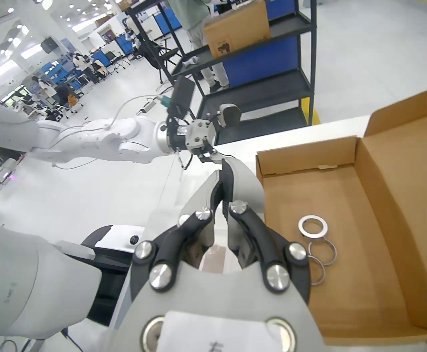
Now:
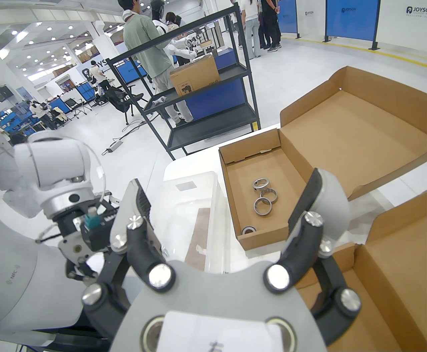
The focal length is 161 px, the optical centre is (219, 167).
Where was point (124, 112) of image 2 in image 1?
[159, 69]
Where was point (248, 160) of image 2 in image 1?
[296, 176]
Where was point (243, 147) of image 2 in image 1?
[294, 157]
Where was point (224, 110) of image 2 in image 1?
[269, 77]
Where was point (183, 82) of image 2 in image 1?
[220, 38]
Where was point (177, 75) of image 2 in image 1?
[213, 28]
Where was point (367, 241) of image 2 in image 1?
out of view
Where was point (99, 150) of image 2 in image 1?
[135, 108]
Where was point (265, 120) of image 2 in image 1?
[320, 91]
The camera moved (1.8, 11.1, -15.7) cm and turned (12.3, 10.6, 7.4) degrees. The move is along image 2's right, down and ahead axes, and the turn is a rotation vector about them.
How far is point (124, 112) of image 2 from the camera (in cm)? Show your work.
Match in image 1: (159, 69)
Lens distortion: too large to triangulate
Estimated depth ~ 362.5 cm
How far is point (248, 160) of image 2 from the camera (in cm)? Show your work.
Match in image 1: (296, 176)
Lens distortion: small
With the camera's turn undone = (296, 176) rotated by (-12.3, -10.6, -7.4) degrees = (266, 202)
Disparity in y = 202 - 160 = 42 px
Pixels from centre = 202 - 167 = 35 px
Depth = (focal length * move down - pixels from centre * move ahead) / disparity = (161 * 11.1 - 35 * (-15.7)) / 42 = (1787.1 - (-549.5)) / 42 = 2336.6 / 42 = 55.6 cm
